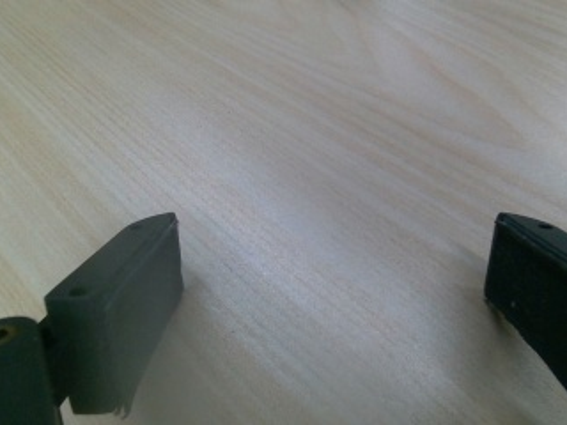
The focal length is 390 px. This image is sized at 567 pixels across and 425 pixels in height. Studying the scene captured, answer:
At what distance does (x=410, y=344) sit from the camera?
95 millimetres

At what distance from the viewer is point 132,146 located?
0.128 metres

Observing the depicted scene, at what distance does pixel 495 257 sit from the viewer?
0.273 ft

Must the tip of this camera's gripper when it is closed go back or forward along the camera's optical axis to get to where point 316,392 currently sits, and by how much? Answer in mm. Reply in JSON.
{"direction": "back", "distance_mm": 21}

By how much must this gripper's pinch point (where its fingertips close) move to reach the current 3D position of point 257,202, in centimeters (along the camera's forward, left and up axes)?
(0.4, 2.1, 0.9)

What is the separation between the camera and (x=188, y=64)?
0.477 ft

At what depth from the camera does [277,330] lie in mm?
98

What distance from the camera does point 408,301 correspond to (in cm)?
10.0

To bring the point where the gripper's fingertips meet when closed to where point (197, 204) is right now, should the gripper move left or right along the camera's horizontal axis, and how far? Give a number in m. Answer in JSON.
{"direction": "left", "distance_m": 0.039}

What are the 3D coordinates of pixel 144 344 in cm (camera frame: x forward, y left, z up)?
(7.4, 2.6, -2.5)

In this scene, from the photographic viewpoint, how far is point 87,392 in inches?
2.51

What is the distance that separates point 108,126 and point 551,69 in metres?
0.160

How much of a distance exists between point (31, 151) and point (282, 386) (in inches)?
4.30

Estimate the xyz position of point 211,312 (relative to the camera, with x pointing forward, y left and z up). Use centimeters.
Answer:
(10.1, 1.9, -2.6)

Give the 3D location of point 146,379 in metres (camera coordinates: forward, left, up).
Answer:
(0.094, 0.033, -0.041)

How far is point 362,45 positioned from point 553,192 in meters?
0.085

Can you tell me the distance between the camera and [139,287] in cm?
7.1

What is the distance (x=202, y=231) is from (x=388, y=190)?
0.057 m

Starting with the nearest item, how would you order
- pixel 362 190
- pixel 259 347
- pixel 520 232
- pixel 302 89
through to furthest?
pixel 520 232 → pixel 259 347 → pixel 362 190 → pixel 302 89

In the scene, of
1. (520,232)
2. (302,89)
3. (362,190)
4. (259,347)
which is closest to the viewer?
(520,232)

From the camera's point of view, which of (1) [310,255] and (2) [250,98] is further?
(2) [250,98]

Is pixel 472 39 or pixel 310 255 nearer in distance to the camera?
pixel 310 255

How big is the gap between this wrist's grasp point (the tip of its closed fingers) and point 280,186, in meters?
0.021

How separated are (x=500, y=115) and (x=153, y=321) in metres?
0.124

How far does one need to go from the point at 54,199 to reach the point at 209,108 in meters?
0.056

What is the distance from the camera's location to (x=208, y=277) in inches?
4.17

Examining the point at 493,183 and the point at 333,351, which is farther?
the point at 493,183
